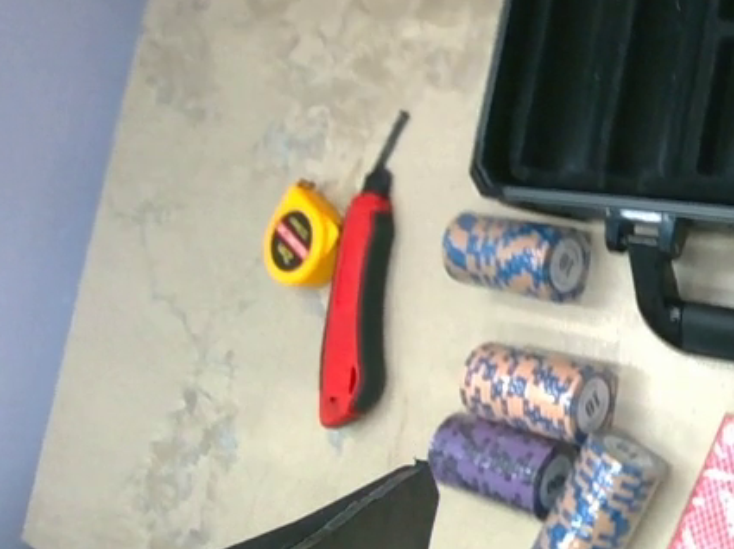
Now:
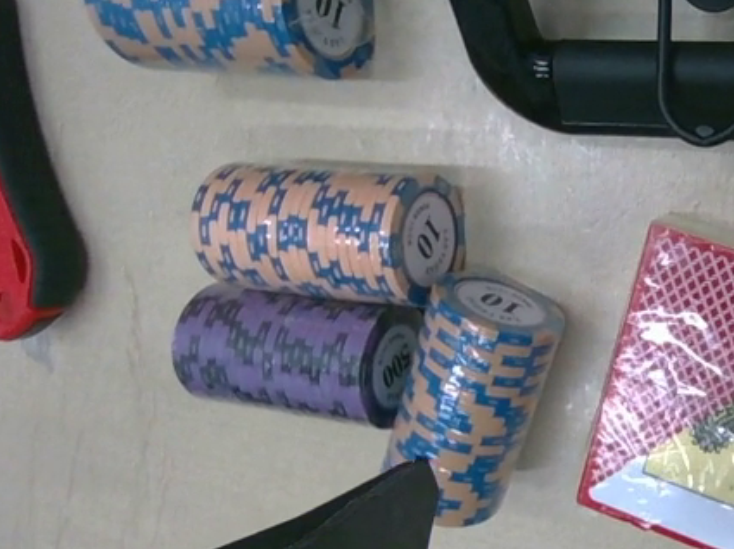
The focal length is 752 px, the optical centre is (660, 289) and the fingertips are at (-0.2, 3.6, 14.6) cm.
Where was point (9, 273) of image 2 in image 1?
[344, 386]
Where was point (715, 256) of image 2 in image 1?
out of view
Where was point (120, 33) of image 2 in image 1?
[454, 264]
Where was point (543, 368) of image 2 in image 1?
[646, 497]
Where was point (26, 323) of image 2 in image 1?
[343, 419]
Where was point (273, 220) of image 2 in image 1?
[508, 378]
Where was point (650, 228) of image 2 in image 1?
[724, 418]
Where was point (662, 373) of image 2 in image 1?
[718, 512]
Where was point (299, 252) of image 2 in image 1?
[518, 399]
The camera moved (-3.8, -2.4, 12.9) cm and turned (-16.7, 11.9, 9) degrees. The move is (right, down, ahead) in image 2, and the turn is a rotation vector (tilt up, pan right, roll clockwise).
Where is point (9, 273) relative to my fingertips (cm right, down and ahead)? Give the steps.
Same point in image 1: (344, 386)
Lens distortion: small
Without the rotation = (344, 386) rotated by (16.7, -11.9, -9) degrees = (146, 231)
Parallax in x = 146 - 9 = 137 px
Pixels from centre = 146 - 660 = -514 px
Depth = (focal length × move right - pixels from centre × move ahead) / parallax = (752 × (-3.8) - (-514) × 12.9) / 137 = (-2857.6 - (-6630.6)) / 137 = 3773 / 137 = 27.5 cm
Right of the camera ≈ -24.2 cm
Down from the camera ≈ -0.6 cm
From the fingertips = (right, down, depth) - fingertips = (-24.2, -0.6, 27.5) - (-0.2, 3.6, 14.6) = (-24.0, -4.2, 12.9) cm
Between the fingers? no
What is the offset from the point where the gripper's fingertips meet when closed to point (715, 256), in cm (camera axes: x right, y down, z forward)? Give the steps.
Same point in image 1: out of view, so can't triangulate
Depth by eye ≈ 20.1 cm
Right of the camera = (x - centre x) × depth / focal length = (715 - 660) × 20.1 / 752 = 1.5 cm
Down from the camera = (y - centre y) × depth / focal length = (256 - 289) × 20.1 / 752 = -0.9 cm
From the fingertips = (right, down, depth) - fingertips = (1.5, -0.9, 20.1) - (-0.2, 3.6, 14.6) = (1.7, -4.5, 5.5) cm
Between the fingers? no
